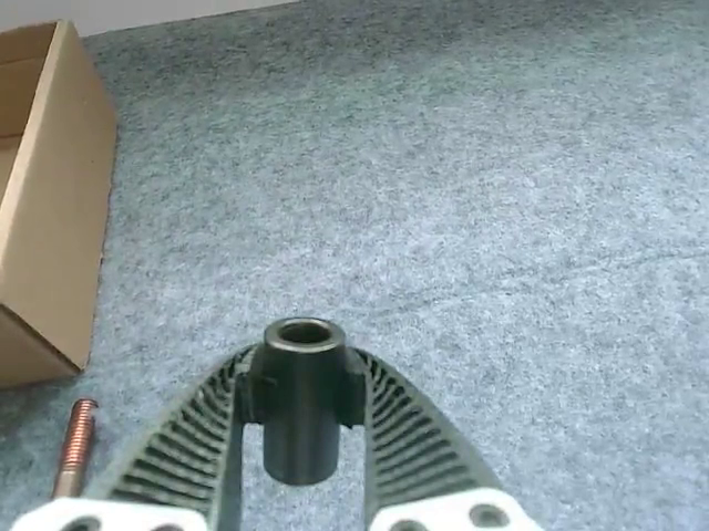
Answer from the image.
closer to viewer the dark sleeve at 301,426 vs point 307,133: The dark sleeve at 301,426
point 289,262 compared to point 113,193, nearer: Point 289,262
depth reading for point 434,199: 26.6 cm
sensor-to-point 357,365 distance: 11.8 cm
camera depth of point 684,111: 29.0 cm
